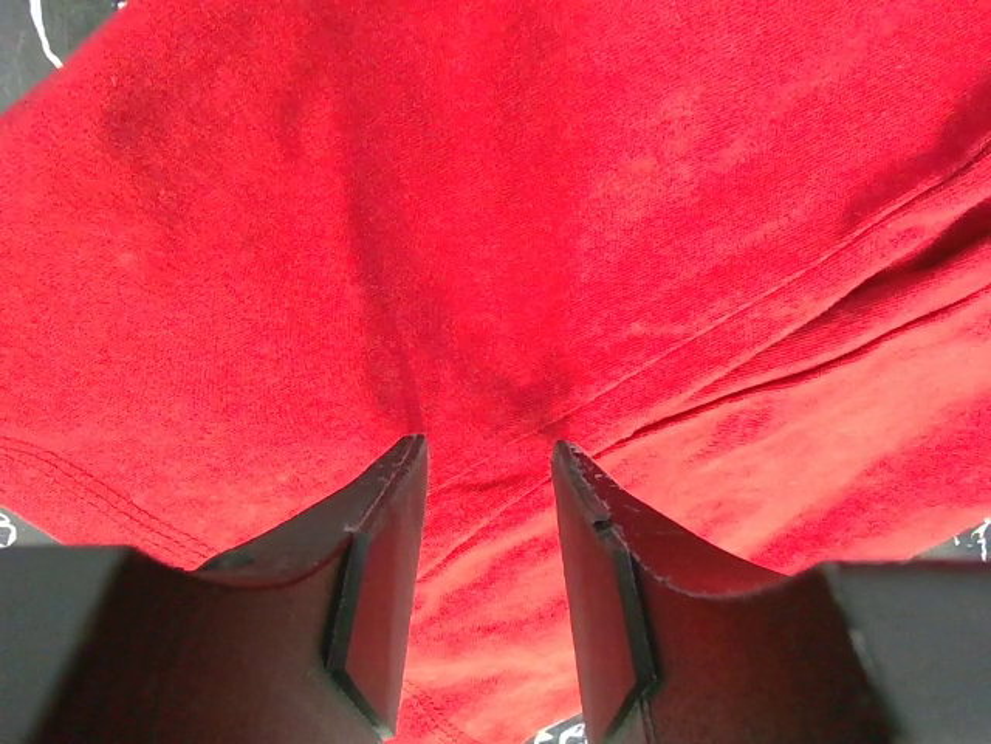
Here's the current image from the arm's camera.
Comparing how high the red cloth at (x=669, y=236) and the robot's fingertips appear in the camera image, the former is higher.
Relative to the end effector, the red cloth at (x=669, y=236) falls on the right.
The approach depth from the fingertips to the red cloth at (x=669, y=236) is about 0.027 metres.
